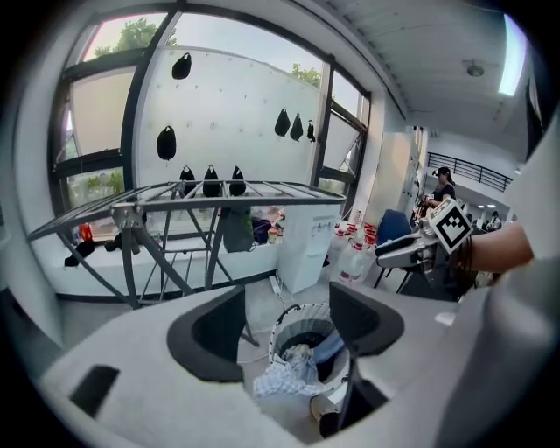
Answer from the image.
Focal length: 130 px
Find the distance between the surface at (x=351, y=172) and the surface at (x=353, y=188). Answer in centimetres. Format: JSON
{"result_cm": 25}
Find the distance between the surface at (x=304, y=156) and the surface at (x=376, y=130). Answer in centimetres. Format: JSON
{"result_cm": 129}
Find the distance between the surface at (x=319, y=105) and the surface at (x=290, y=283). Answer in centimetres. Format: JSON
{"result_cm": 187}
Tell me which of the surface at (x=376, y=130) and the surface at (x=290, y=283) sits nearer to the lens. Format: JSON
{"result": "surface at (x=290, y=283)"}
